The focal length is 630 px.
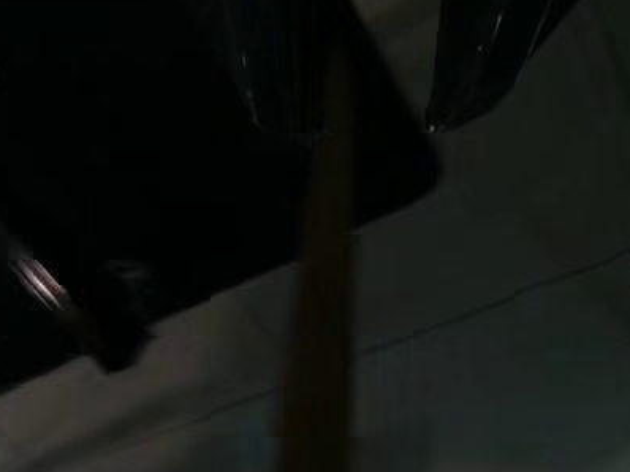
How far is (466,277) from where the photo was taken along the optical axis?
881 mm

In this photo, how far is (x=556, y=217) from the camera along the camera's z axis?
84.1cm

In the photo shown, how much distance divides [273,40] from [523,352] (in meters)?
0.921

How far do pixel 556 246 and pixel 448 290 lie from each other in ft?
0.508

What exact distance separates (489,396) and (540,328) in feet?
0.451

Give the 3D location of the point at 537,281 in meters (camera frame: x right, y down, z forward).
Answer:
(0.303, 0.062, 0.877)

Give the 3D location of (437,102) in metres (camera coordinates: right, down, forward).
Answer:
(0.019, -0.021, 0.099)

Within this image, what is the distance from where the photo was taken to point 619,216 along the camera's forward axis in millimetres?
840

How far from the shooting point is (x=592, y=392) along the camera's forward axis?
95.1cm

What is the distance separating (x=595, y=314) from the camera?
0.894 m

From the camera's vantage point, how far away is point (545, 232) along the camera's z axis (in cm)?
84.9

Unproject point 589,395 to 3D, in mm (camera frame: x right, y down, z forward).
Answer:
(407, 236, 954)

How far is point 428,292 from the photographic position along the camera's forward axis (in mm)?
892

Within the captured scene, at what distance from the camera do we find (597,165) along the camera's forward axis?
82.0 centimetres

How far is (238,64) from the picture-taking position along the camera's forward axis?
0.081 meters

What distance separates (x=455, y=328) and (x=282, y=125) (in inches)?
33.83
